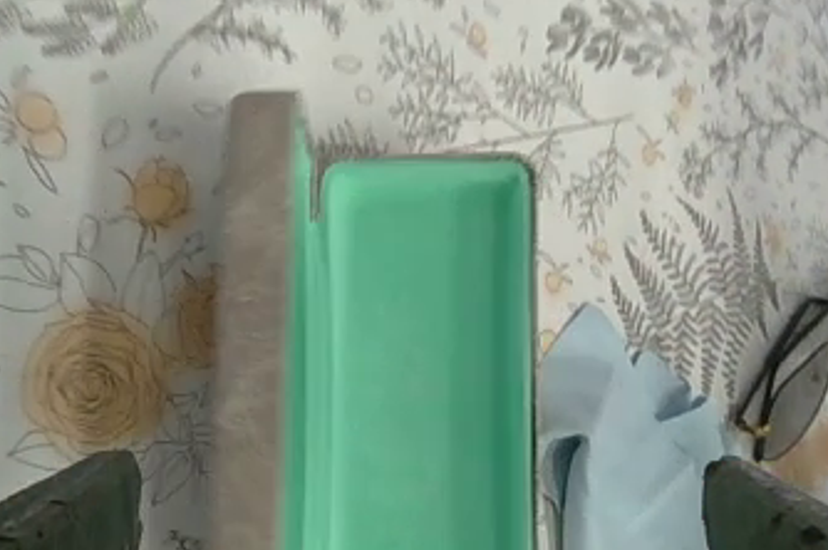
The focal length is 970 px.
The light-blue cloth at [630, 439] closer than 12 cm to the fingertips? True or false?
false
